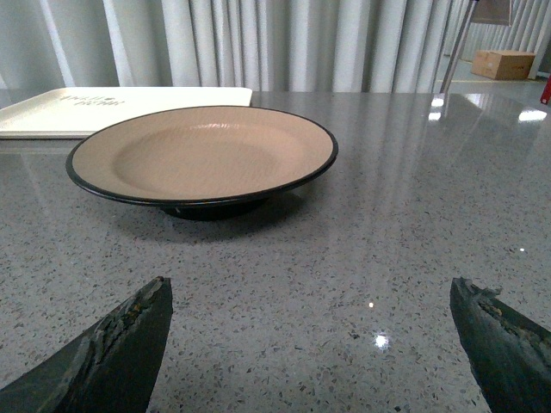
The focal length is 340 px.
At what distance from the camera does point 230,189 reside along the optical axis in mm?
290

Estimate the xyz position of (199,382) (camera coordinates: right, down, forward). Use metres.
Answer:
(-0.035, 0.079, 0.157)

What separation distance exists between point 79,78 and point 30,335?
2.233 ft

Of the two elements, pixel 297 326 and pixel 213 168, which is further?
pixel 213 168

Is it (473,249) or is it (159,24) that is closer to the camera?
(473,249)

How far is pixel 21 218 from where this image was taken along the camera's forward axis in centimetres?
27.9

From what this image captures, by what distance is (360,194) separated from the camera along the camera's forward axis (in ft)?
1.05

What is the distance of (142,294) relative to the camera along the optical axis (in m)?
0.09

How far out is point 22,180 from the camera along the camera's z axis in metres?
0.34

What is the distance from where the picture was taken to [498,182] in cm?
34.6

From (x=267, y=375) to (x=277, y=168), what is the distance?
0.20 meters

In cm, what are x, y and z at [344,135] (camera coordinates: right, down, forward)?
(9.4, -10.3, 46.8)

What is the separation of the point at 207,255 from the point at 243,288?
4.2 centimetres

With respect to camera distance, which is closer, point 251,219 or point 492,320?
point 492,320

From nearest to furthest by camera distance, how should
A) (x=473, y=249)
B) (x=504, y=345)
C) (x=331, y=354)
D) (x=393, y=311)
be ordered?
(x=504, y=345), (x=331, y=354), (x=393, y=311), (x=473, y=249)

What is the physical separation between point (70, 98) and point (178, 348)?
626 mm

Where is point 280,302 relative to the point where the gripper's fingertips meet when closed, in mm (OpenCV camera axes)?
(-5, 31, 100)

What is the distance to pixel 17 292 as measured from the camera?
0.676ft

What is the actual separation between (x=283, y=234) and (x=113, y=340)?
195mm

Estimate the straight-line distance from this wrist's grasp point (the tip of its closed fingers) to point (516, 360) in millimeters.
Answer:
53

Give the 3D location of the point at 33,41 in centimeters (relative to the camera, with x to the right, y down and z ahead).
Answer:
(-50.3, -35.1, 70.4)

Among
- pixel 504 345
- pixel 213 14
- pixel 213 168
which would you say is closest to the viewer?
pixel 504 345

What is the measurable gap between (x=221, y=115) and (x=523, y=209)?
0.31 m

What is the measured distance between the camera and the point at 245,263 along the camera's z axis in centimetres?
23.1

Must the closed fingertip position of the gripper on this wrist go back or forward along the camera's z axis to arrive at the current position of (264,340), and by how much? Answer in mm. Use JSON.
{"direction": "forward", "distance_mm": 77}

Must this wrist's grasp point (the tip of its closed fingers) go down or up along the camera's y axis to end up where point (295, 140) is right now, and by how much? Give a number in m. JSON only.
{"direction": "up", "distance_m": 0.091}

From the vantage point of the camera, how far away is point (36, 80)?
29.00 inches
